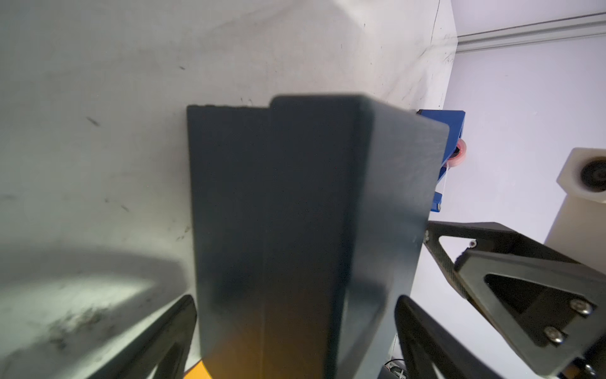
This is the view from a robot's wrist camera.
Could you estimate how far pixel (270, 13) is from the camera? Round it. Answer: 4 inches
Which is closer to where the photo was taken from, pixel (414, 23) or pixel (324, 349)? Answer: Pixel (324, 349)
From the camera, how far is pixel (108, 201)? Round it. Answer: 3 inches
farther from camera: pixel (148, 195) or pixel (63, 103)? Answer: Pixel (148, 195)
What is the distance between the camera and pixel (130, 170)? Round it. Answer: 3 inches
